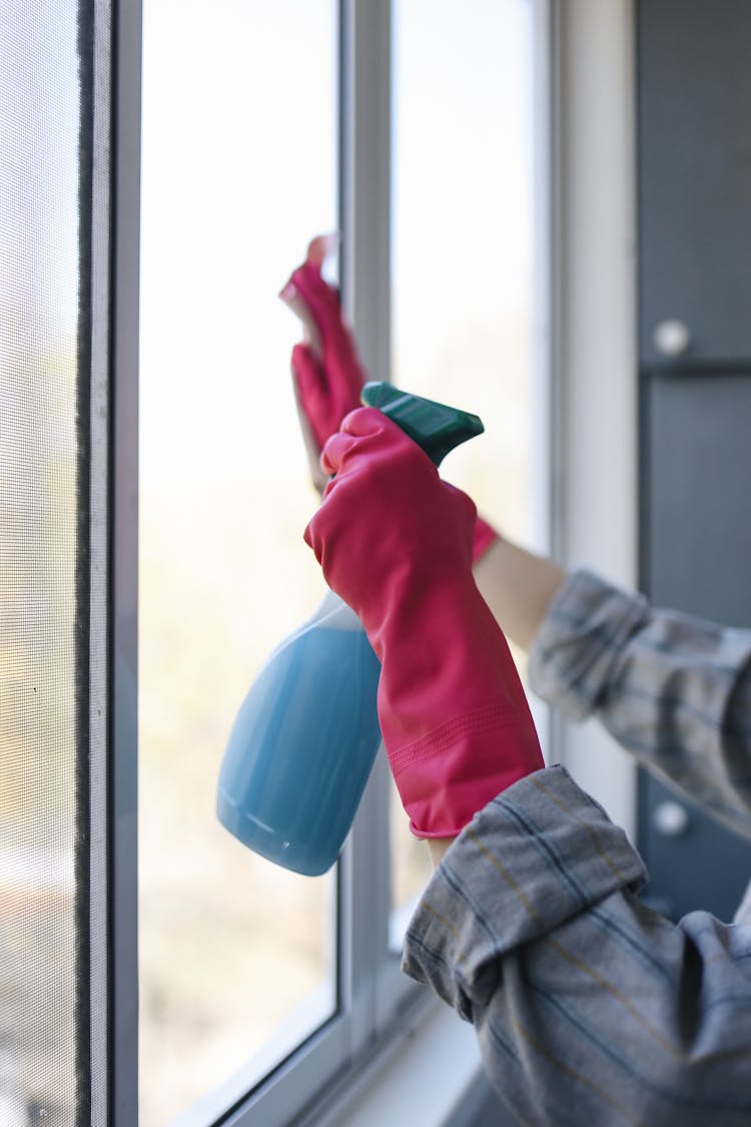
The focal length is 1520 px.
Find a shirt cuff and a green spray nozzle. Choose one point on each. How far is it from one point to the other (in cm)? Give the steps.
Shirt cuff: pixel (515, 884), depth ≈ 76.8 cm
Green spray nozzle: pixel (424, 420), depth ≈ 86.9 cm
Offset across the image ≈ 24.9 cm
Depth offset = 86.9 − 76.8 = 10.1 cm
Straight-line distance = √(offset across the image² + depth offset²) = √(24.9² + 10.1²) = 26.9 cm
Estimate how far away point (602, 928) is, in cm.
76.3
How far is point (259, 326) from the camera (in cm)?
113.1
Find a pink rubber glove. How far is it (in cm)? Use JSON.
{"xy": [424, 623], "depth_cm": 81.4}
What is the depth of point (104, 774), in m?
0.868
